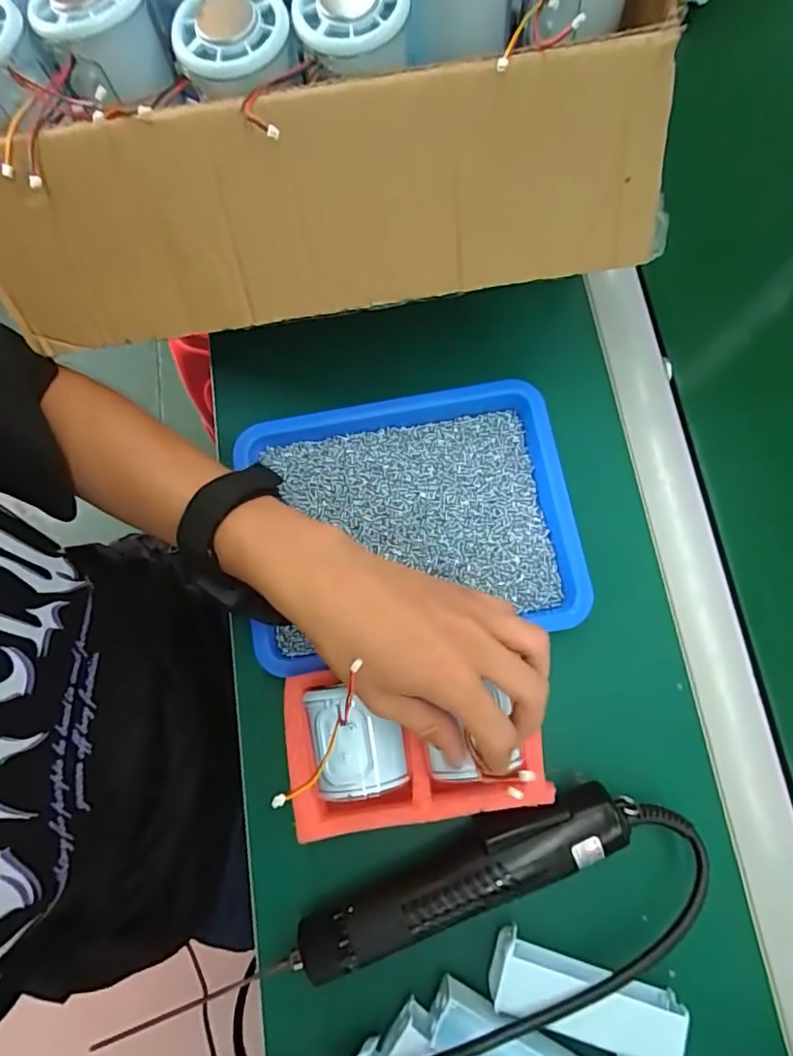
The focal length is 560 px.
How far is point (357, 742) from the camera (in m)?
0.291
